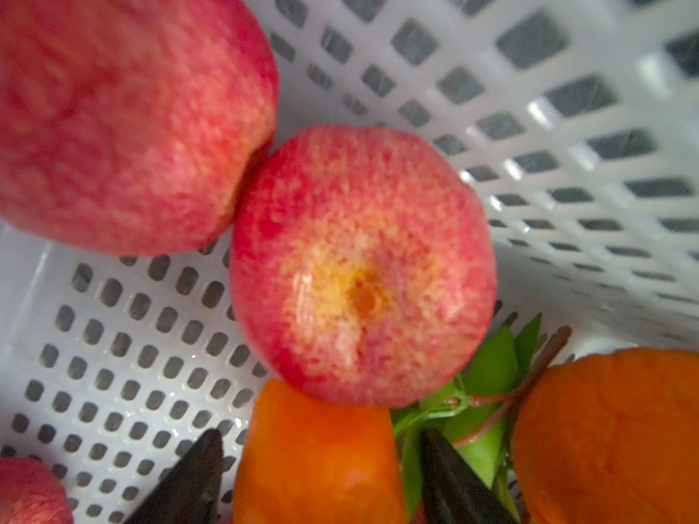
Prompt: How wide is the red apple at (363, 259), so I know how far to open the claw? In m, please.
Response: 0.048

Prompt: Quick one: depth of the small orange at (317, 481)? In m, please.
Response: 0.067

